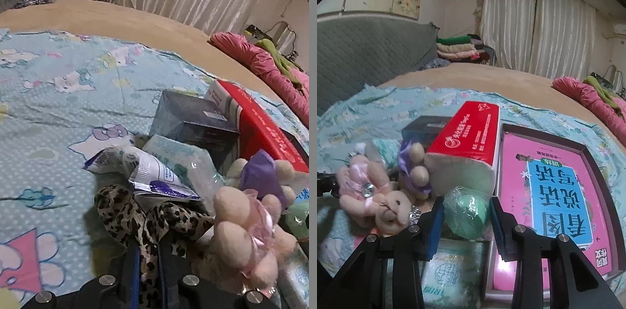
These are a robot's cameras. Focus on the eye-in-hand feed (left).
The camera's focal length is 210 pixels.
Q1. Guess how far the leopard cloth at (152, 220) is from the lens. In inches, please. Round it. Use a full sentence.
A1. The leopard cloth at (152, 220) lies at roughly 4in from the camera.

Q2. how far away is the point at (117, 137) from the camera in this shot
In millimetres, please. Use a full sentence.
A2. The point at (117, 137) lies at roughly 239mm from the camera.

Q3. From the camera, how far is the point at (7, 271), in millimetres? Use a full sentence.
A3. The z-distance from the camera to the point at (7, 271) is 94mm.

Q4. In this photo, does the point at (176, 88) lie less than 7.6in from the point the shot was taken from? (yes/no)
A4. No

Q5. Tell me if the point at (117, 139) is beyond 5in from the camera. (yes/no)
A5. Yes

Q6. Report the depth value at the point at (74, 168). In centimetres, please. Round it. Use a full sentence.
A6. Seen from the camera, the point at (74, 168) lies at a depth of 18cm.

